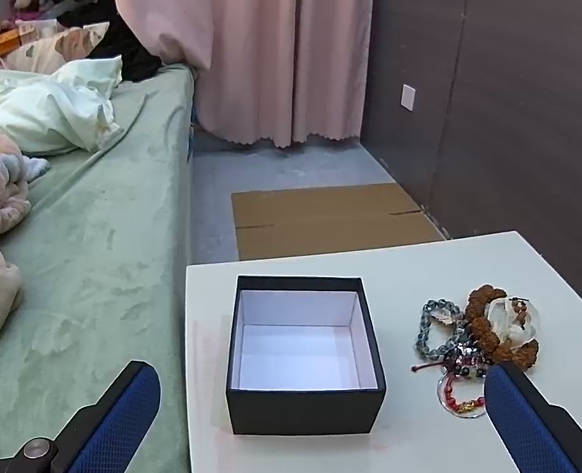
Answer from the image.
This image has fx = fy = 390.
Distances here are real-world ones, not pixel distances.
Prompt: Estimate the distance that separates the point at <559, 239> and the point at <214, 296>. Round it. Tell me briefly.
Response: About 79 cm, straight-line.

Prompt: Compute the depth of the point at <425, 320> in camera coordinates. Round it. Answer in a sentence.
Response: It's about 35 cm away.

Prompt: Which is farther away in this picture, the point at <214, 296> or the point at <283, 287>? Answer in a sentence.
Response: It's the point at <214, 296>.

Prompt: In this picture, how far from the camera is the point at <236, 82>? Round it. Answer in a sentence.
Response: The point at <236, 82> sits about 154 cm away.

